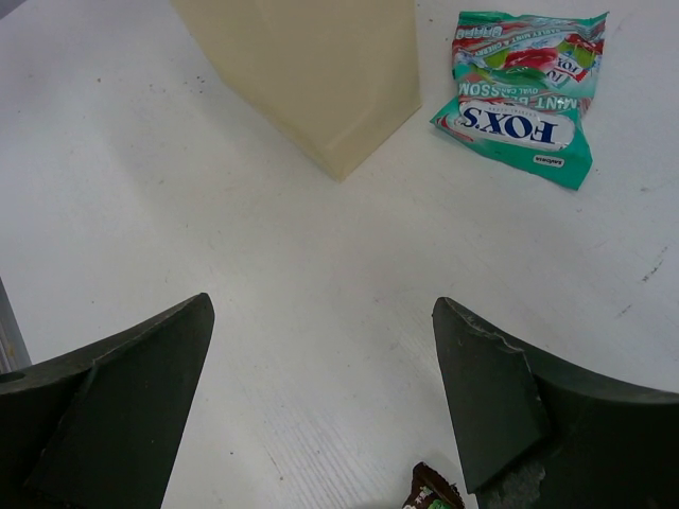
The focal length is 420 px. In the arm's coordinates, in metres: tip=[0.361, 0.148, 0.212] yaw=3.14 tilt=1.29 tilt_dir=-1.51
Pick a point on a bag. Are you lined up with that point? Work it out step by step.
Bag: at (326, 68)
Spot straight below the gripper: (381, 375)
Offset right in the image ≈ -0.019 m
Offset up in the image ≈ 0.197 m
Image right, in the arm's axes = (cos(yaw), sin(yaw)) = (cos(3.14), sin(3.14)) = (-1.000, 0.002)
Image up, in the arm's axes = (-sin(yaw), cos(yaw)) = (-0.002, -1.000)
Move = offset right * image right + offset up * image up = -0.019 * (-1.000, 0.002) + 0.197 * (-0.002, -1.000) = (0.019, -0.197) m
Goal = tip + move = (0.361, 0.148) + (0.019, -0.197) = (0.380, -0.049) m
Length of the move = sqrt(0.019^2 + (-0.197)^2) = 0.198 m
Lined up (within 0.02 m)? 0.198 >= 0.02, so no
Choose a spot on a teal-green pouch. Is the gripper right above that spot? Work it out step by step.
Teal-green pouch: at (524, 69)
Spot straight below the gripper: (381, 375)
Offset right in the image ≈ 0.139 m
Offset up in the image ≈ 0.254 m
Image right, in the arm's axes = (cos(yaw), sin(yaw)) = (cos(3.14), sin(3.14)) = (-1.000, 0.002)
Image up, in the arm's axes = (-sin(yaw), cos(yaw)) = (-0.002, -1.000)
Move = offset right * image right + offset up * image up = 0.139 * (-1.000, 0.002) + 0.254 * (-0.002, -1.000) = (-0.140, -0.254) m
Goal = tip + move = (0.361, 0.148) + (-0.140, -0.254) = (0.221, -0.106) m
Length of the move = sqrt((-0.140)^2 + (-0.254)^2) = 0.290 m
Lined up (within 0.02 m)? 0.290 >= 0.02, so no
